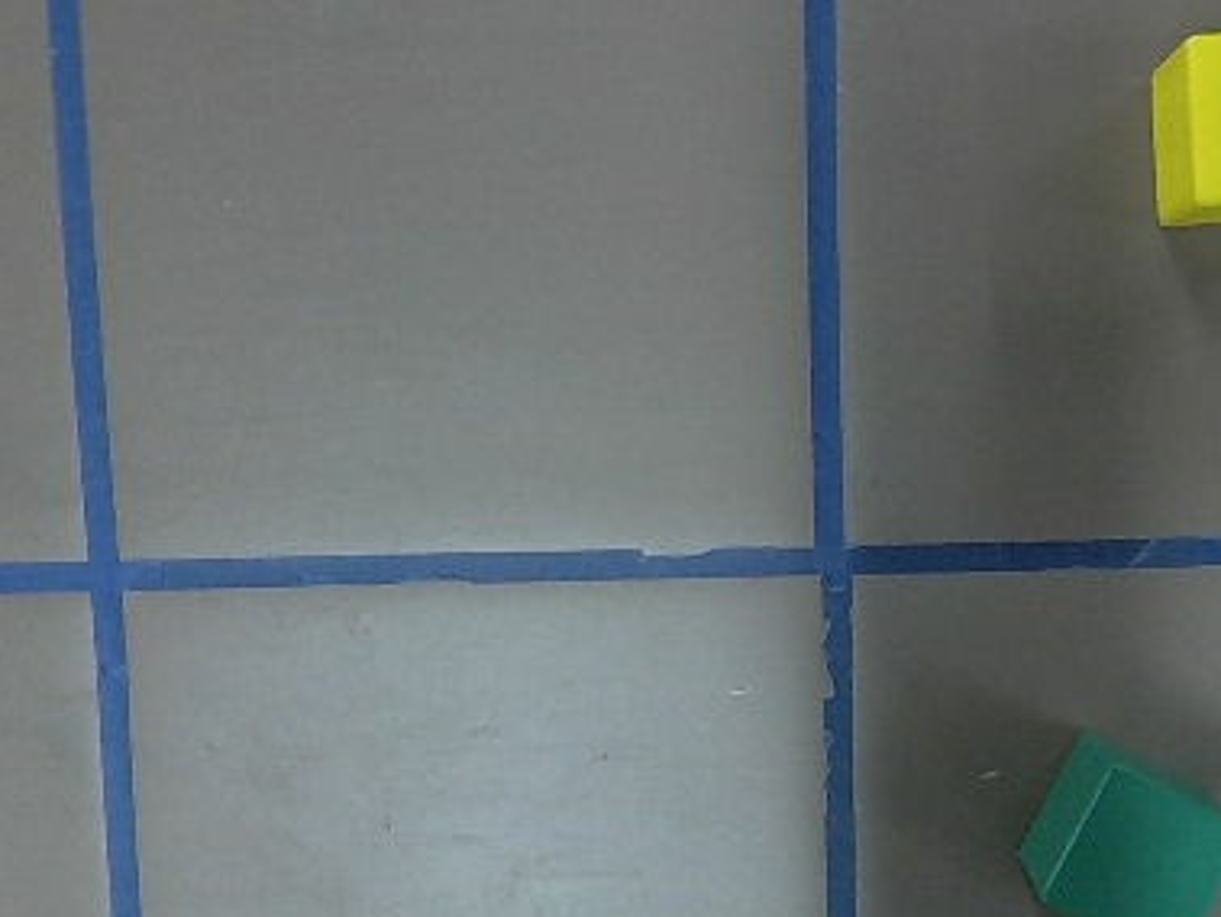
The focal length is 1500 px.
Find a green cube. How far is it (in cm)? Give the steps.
Location: (1132, 854)
Edges: (1045, 806), (1217, 896)
Span in the image = sqrt((1217 - 1045)**2 + (896 - 806)**2) = 194 px
Actual span ~ 6.0 cm
Depth = focal length * actual span / span in the image = 1500 * 6.0 / 194 = 46.4 cm
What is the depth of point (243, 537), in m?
0.491
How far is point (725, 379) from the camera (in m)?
0.490
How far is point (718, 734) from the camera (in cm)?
50.2
